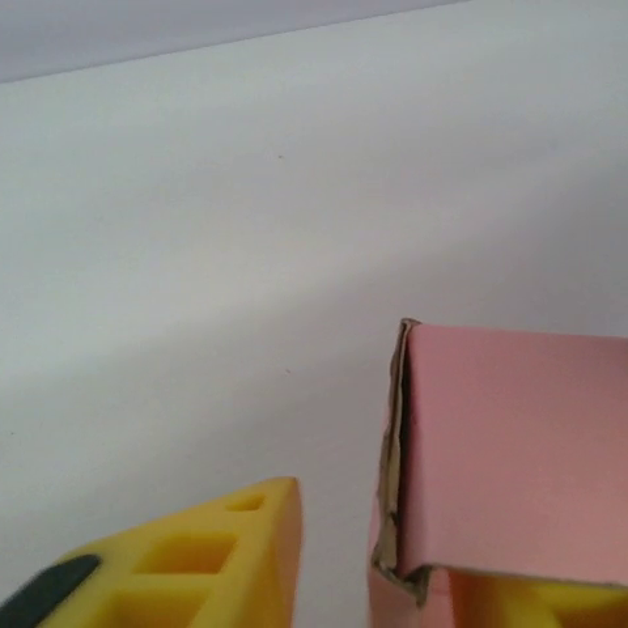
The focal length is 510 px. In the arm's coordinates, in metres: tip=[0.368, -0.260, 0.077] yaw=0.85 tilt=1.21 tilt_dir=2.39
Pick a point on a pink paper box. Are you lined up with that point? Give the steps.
Pink paper box: pixel (514, 496)
Spot straight below the gripper: (370, 602)
Offset right in the image ≈ 0.014 m
Offset up in the image ≈ -0.012 m (measured parallel to the ground, though from here the point appears above the landing spot)
Image right, in the arm's axes = (cos(yaw), sin(yaw)) = (cos(0.85), sin(0.85)) = (0.660, 0.751)
Image up, in the arm's axes = (-sin(yaw), cos(yaw)) = (-0.751, 0.660)
Move = offset right * image right + offset up * image up = 0.014 * (0.660, 0.751) + (-0.012) * (-0.751, 0.660) = (0.018, 0.003) m
New position = tip + move = (0.368, -0.260) + (0.018, 0.003) = (0.386, -0.257) m
Distance to move = sqrt(0.018^2 + 0.003^2) = 0.018 m
Lined up (within 0.02 m)? 0.018 < 0.02, so yes
